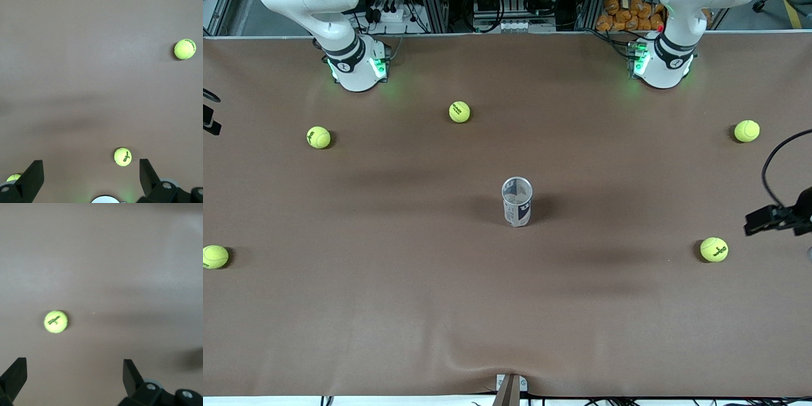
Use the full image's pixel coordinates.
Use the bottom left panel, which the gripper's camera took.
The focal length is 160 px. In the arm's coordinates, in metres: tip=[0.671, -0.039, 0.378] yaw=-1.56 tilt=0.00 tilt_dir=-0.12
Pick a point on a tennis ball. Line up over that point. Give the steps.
Tennis ball: at (55, 321)
Where the gripper would land: (82, 315)
Offset right in the image: about -0.078 m
Offset up in the image: about -0.008 m
Image right, in the arm's axes = (cos(yaw), sin(yaw)) = (cos(-1.56), sin(-1.56)) = (0.011, -1.000)
Image up, in the arm's axes = (-sin(yaw), cos(yaw)) = (1.000, 0.011)
Move = offset right * image right + offset up * image up = -0.078 * (0.011, -1.000) + (-0.008) * (1.000, 0.011) = (-0.009, 0.078) m
Goal = tip + move = (0.671, -0.039) + (-0.009, 0.078) = (0.662, 0.039) m
Distance to move = sqrt((-0.009)^2 + 0.078^2) = 0.079 m
Lined up already (within 0.02 m)? 0.079 >= 0.02, so no
